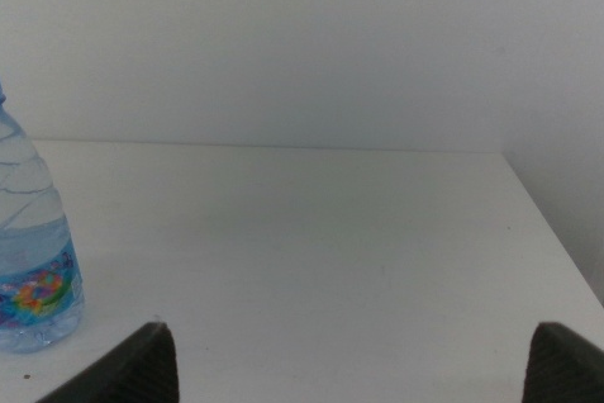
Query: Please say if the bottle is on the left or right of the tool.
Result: left
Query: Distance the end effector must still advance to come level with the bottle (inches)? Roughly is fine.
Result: 7
